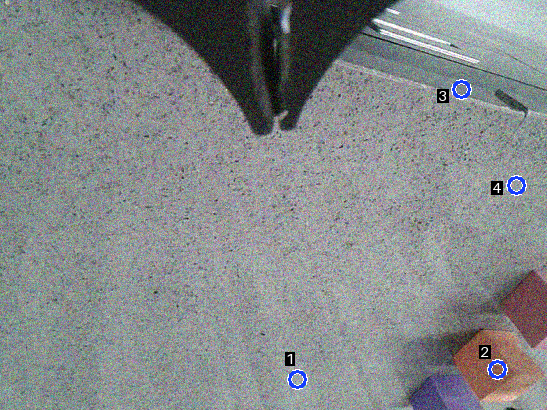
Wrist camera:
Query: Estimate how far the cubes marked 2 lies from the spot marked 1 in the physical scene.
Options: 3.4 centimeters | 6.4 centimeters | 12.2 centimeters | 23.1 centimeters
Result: 23.1 centimeters
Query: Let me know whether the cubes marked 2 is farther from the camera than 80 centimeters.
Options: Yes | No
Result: No
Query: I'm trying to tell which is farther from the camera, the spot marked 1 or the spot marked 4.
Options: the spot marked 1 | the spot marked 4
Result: the spot marked 1
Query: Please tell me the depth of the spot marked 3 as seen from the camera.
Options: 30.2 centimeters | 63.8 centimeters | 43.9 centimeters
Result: 30.2 centimeters
